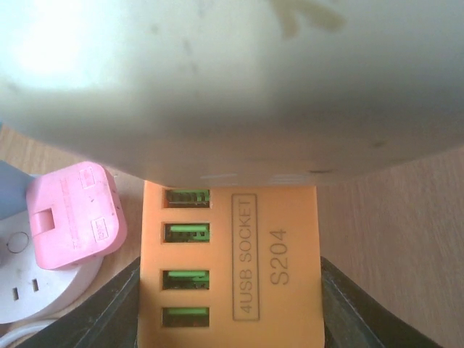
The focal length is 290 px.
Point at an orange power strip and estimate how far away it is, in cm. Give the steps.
Position in the image: (230, 264)
Endpoints: (141, 264), (320, 264)
Apparent span = 320 - 141 = 179 px
Physical span ≈ 5.2 cm
Distance from the camera = focal length * physical span / apparent span = 290 * 5.2 / 179 = 8.4 cm
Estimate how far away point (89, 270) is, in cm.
20.0
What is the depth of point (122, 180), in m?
0.24
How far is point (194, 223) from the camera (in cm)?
8.4
